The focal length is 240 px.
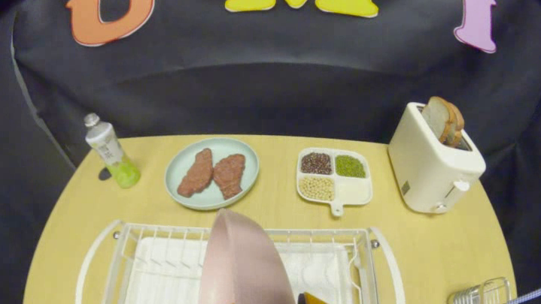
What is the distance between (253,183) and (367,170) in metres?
0.257

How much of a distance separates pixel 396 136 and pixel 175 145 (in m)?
0.551

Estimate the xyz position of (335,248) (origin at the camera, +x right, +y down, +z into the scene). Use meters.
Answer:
(0.111, 0.184, 0.367)

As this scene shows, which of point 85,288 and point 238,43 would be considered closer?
point 85,288

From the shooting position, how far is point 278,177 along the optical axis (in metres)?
0.520

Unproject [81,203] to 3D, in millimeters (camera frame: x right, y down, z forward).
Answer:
(-483, 111, 464)

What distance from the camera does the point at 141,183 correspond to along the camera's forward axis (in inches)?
20.10

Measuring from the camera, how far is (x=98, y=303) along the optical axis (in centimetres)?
26.5

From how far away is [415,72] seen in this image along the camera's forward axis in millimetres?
546

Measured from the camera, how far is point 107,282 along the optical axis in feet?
0.849

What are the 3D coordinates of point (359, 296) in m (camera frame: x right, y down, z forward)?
(0.140, 0.250, 0.293)

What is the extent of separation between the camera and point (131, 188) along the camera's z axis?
0.498m

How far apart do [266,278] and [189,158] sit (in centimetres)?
51.2

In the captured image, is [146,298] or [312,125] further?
[312,125]

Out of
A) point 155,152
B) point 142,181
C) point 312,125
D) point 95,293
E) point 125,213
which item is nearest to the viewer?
point 95,293

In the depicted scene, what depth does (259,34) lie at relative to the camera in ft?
1.698

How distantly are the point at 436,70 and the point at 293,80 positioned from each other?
41.1 cm

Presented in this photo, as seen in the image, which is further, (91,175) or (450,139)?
(91,175)

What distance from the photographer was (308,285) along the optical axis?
0.316 meters

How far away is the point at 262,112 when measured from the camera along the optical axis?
67.0cm

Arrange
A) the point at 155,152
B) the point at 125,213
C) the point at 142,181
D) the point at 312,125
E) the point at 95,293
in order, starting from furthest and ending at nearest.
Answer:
the point at 312,125
the point at 155,152
the point at 142,181
the point at 125,213
the point at 95,293

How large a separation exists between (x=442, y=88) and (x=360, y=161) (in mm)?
395

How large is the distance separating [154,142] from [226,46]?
1.169ft
